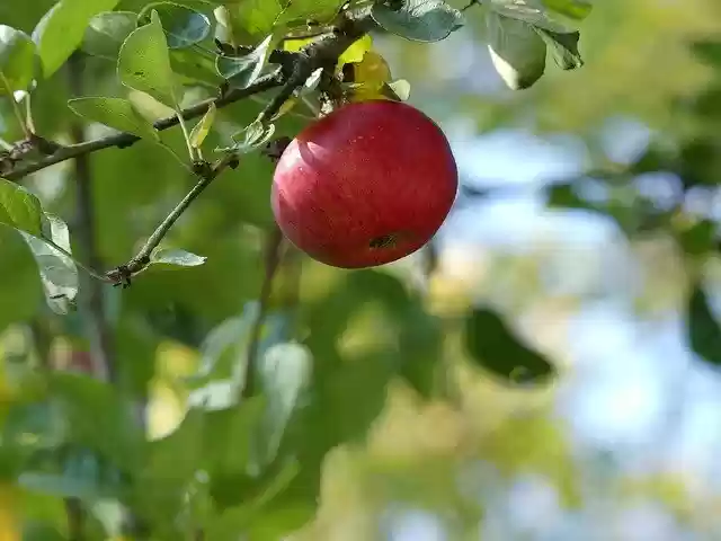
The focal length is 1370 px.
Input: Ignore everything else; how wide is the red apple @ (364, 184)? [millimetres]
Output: 72
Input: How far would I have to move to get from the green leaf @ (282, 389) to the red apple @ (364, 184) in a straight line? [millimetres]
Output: 201
